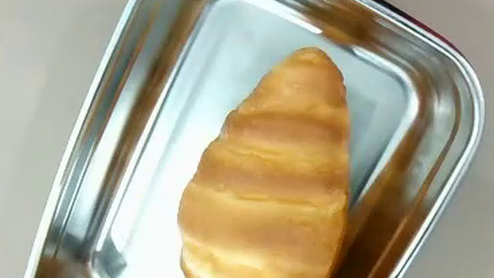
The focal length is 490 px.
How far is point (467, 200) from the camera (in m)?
0.215
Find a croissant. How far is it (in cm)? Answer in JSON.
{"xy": [267, 203], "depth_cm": 17.7}
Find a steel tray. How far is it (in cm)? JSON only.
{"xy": [87, 191], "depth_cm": 19.5}
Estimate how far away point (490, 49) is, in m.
0.198
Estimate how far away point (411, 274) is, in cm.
22.6
